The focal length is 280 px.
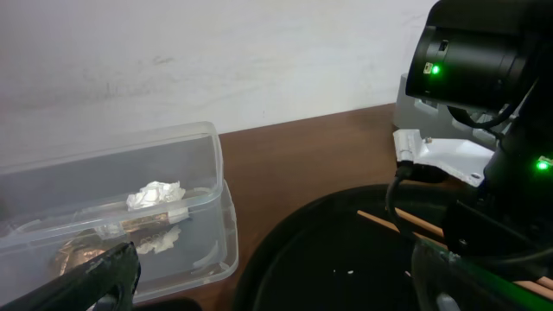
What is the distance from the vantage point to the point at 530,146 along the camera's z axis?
0.18m

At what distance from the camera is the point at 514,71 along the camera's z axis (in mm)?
163

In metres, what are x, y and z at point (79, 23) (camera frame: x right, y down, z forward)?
(-0.337, -0.225, 0.472)

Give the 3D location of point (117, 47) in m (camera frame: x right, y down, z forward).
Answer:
(-0.287, -0.197, 0.502)

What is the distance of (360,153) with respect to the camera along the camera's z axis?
19.86 inches

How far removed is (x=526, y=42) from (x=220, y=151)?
272 millimetres

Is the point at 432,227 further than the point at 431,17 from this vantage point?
Yes

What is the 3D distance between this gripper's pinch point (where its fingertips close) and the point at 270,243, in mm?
222

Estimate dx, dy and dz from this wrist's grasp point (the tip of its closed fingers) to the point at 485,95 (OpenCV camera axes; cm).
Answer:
(13.1, -7.2, 7.8)

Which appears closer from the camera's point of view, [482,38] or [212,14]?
[482,38]

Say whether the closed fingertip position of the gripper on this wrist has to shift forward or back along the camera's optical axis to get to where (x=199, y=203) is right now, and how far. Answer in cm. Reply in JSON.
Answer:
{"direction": "forward", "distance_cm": 15.0}

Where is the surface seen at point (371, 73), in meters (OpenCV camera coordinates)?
(0.222, -0.195, 0.662)

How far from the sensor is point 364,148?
1.715ft

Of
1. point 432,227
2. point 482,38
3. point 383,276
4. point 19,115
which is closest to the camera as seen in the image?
point 482,38

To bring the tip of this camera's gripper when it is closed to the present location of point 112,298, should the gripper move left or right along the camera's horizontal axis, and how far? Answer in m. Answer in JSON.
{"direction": "left", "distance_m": 0.048}

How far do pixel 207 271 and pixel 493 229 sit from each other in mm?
256

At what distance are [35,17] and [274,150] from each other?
0.45m

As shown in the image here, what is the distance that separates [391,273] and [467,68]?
203 mm

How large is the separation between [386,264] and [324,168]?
20.9cm

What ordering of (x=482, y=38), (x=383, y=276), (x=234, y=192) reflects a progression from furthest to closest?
(x=234, y=192)
(x=383, y=276)
(x=482, y=38)

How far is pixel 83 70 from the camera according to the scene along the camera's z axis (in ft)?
1.65

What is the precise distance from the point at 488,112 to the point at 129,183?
43.3 centimetres

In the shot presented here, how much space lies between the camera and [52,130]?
533 millimetres

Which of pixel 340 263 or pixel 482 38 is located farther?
pixel 340 263

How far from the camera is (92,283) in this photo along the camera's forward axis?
2.83 inches

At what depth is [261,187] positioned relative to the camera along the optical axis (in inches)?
17.20

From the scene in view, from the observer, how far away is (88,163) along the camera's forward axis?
388mm
